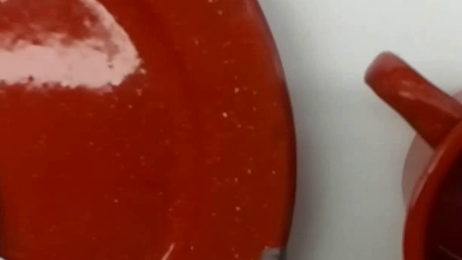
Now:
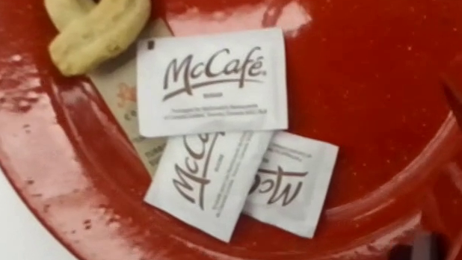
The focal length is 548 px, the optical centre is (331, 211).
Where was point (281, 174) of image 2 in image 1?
out of view
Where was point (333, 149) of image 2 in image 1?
out of view
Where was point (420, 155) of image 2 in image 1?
out of view
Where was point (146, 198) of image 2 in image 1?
out of view
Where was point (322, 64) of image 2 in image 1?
[31, 197]
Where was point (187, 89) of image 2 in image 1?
out of view
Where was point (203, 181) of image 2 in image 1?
out of view
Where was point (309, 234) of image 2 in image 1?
out of view
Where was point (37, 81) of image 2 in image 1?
out of view
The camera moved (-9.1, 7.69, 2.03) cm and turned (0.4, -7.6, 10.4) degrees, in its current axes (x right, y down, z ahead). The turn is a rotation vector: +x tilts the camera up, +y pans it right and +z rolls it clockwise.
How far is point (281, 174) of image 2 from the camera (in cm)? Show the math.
Same point in image 1: out of view, so can't triangulate
Depth by eye ~ 23.8 cm
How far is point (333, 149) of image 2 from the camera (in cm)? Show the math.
Same point in image 1: out of view, so can't triangulate
Depth by eye ~ 23.2 cm
